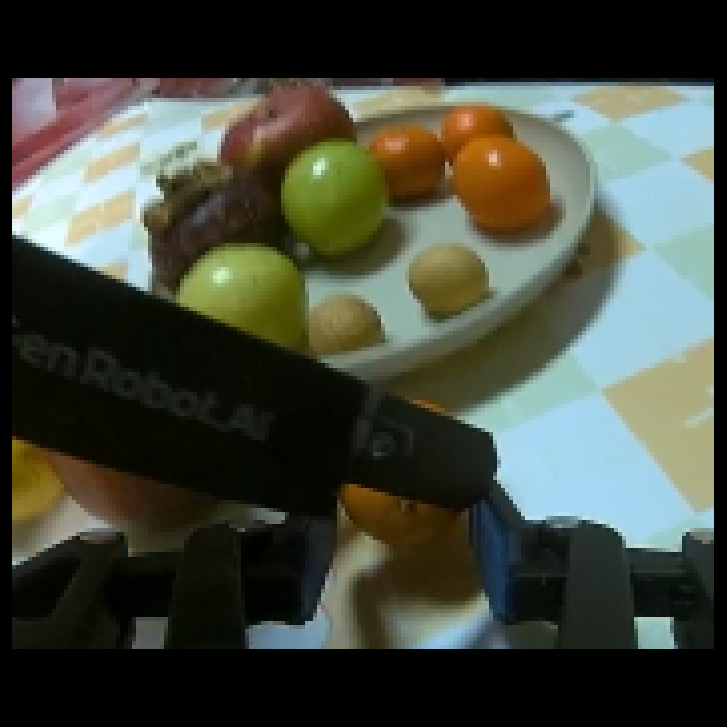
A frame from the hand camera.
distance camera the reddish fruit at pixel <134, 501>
0.16 meters
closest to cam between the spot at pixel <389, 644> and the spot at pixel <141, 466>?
the spot at pixel <141, 466>
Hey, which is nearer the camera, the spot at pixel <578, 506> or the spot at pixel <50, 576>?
the spot at pixel <50, 576>
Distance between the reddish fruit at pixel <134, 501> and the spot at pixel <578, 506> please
0.11 meters
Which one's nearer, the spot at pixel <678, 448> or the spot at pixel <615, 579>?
the spot at pixel <615, 579>
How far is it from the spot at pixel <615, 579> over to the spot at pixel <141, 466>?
0.06 meters
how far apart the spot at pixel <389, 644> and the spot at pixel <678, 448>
0.09 meters
